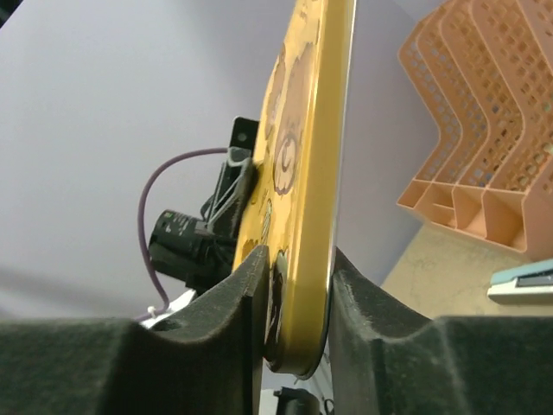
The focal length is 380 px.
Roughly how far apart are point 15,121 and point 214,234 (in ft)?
2.116

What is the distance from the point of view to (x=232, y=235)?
0.324 meters

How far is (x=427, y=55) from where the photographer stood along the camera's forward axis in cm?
67.2

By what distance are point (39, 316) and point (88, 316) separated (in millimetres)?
95

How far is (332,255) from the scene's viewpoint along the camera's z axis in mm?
113

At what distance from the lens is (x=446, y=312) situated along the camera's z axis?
1.910ft

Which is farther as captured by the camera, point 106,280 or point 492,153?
point 106,280

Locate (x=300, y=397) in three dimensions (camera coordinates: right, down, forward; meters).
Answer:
(0.036, 0.286, 0.558)

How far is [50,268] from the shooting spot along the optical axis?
0.783m

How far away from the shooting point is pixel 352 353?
0.068m

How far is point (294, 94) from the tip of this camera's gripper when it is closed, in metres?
0.066

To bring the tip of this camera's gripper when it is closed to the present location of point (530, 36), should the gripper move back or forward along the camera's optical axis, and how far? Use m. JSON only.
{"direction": "forward", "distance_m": 0.358}

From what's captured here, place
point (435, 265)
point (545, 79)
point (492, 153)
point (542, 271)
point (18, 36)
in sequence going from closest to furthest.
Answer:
point (542, 271)
point (545, 79)
point (492, 153)
point (435, 265)
point (18, 36)

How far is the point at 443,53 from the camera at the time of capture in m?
0.667

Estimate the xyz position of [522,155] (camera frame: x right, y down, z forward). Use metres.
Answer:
(0.363, -0.077, 0.528)

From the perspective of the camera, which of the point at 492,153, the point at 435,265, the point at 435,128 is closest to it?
the point at 492,153

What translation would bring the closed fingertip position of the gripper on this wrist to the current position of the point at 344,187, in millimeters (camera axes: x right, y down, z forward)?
(145, -63, 687)

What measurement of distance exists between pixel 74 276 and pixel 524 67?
0.883 meters

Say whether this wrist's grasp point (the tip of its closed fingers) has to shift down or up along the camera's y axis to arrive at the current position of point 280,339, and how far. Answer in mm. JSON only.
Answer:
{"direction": "down", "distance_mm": 21}

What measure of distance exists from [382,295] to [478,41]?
0.649 metres

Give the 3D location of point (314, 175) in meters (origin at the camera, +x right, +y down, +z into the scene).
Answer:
(0.012, -0.010, 0.119)

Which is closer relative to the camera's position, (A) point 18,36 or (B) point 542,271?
(B) point 542,271

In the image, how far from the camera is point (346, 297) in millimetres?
89

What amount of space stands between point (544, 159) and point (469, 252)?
18.7 cm

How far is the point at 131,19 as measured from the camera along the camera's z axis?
753 millimetres

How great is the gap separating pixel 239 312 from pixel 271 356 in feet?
0.123

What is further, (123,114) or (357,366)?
(123,114)
